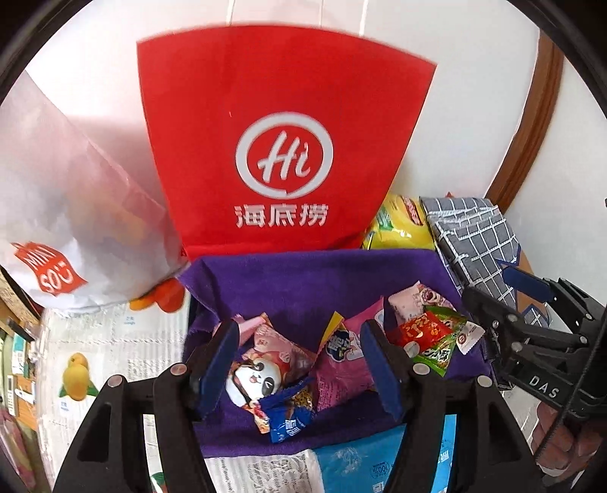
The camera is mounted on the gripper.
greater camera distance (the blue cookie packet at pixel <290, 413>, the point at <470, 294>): The blue cookie packet at pixel <290, 413>
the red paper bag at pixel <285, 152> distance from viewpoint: 179 millimetres
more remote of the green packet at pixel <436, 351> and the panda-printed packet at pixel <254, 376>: The green packet
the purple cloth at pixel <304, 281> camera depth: 285 millimetres
